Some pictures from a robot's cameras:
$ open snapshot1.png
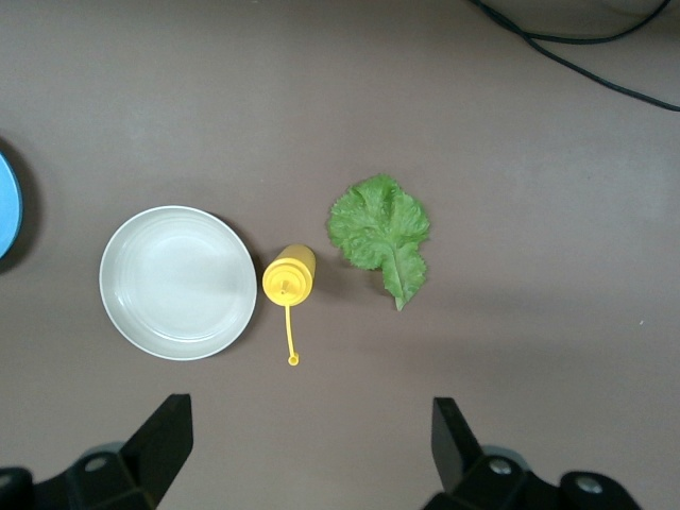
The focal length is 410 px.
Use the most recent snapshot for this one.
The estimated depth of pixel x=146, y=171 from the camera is 52 cm.
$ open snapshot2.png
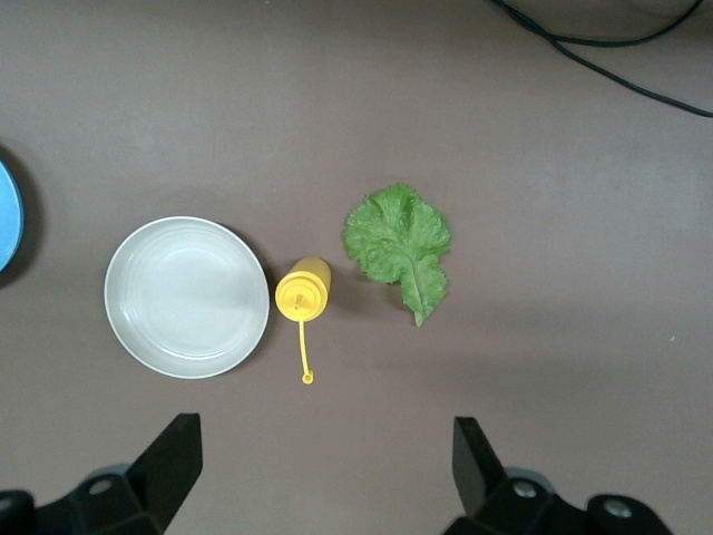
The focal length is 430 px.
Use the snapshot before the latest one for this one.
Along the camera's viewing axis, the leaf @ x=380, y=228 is 51 cm out.
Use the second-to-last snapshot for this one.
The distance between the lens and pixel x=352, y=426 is 57 cm.
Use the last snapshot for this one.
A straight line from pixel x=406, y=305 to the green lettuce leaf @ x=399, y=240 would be 9 cm long.
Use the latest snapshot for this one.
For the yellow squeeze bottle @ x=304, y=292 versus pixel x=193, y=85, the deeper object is pixel x=193, y=85.
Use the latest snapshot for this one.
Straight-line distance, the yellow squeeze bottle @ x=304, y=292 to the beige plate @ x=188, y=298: 22 cm.
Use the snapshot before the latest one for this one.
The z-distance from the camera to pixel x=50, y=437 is 57 cm.
